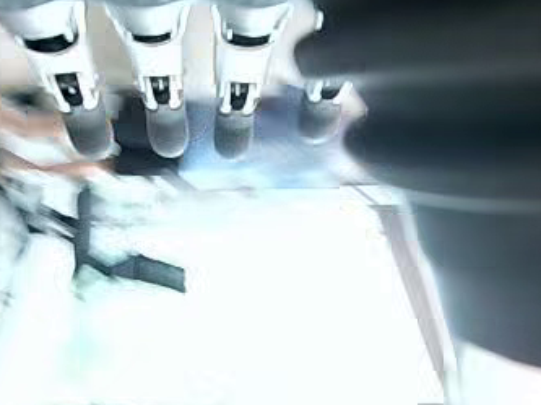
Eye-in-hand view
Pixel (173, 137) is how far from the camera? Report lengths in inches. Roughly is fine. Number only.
7

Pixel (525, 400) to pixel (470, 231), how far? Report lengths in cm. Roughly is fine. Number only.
5

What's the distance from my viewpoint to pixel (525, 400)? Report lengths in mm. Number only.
129

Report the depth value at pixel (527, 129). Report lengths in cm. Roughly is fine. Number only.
8

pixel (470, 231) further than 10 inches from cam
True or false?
False

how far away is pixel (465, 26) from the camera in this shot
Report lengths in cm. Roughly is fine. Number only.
7

